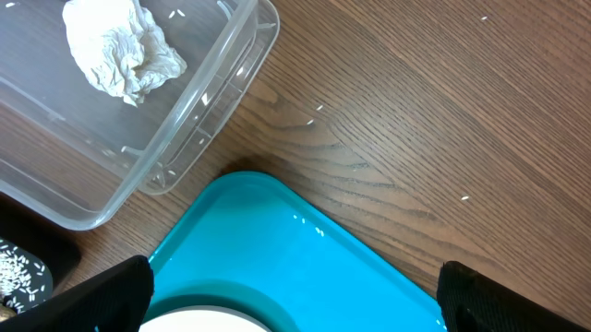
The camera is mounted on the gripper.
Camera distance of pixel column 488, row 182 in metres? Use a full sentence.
The camera is separated from pixel column 488, row 182 by 0.281 m.
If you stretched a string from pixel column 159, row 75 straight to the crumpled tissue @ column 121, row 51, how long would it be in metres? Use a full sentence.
The Euclidean distance from pixel column 159, row 75 to the crumpled tissue @ column 121, row 51 measures 0.029 m.
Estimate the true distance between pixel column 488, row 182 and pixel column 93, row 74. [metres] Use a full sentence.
The estimated distance from pixel column 93, row 74 to pixel column 488, row 182 is 0.346 m.
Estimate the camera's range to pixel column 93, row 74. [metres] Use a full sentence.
Looking through the camera, pixel column 93, row 74 is about 0.216 m away.
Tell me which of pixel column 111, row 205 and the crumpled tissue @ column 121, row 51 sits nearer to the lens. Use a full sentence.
Measured from the camera, the closer of pixel column 111, row 205 and the crumpled tissue @ column 121, row 51 is pixel column 111, row 205.
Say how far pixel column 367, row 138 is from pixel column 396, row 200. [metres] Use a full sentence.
The distance from pixel column 367, row 138 to pixel column 396, row 200 is 0.065 m.
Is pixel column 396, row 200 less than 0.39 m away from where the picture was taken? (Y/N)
Y.
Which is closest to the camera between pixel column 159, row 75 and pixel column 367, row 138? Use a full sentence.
Between pixel column 159, row 75 and pixel column 367, row 138, the one closer to the camera is pixel column 159, row 75.
